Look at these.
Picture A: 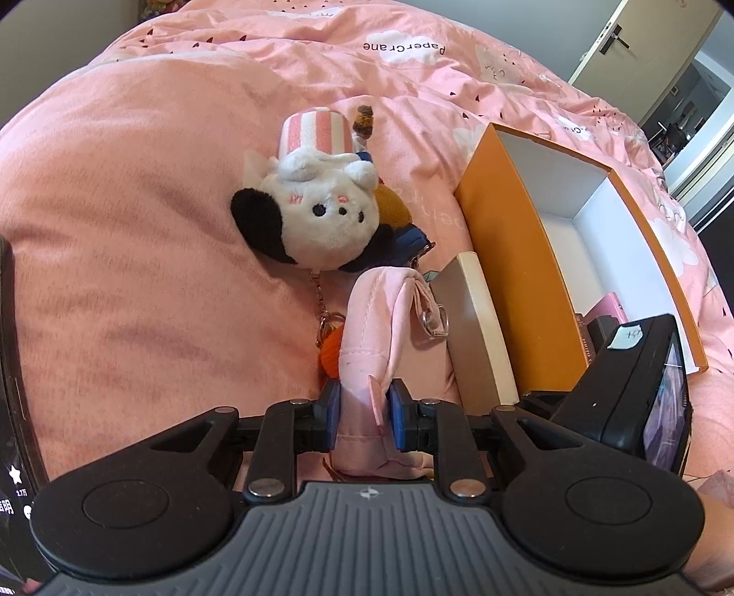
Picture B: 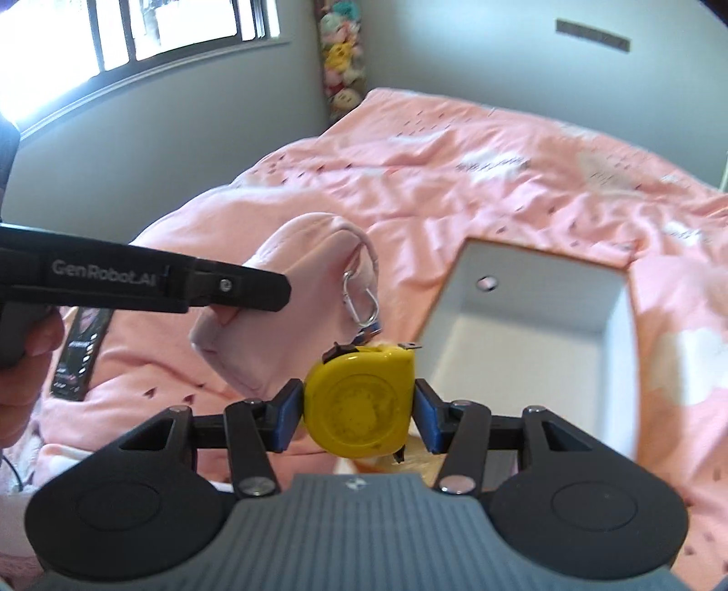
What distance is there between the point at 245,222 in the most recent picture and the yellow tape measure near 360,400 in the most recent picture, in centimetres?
Looks like 38.9 centimeters.
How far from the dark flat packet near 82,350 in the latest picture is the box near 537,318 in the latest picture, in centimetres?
I get 55.8 centimeters.
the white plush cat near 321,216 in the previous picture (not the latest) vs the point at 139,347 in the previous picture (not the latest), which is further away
The white plush cat near 321,216 in the previous picture (not the latest), by depth.
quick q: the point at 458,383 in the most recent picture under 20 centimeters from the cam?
no
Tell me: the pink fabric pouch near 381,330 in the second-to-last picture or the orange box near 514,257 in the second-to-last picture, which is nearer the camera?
Should be the pink fabric pouch.
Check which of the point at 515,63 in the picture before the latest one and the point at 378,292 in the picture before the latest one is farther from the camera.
The point at 515,63 in the picture before the latest one is the more distant one.
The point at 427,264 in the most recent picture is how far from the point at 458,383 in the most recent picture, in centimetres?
That's roughly 17.7 centimeters.
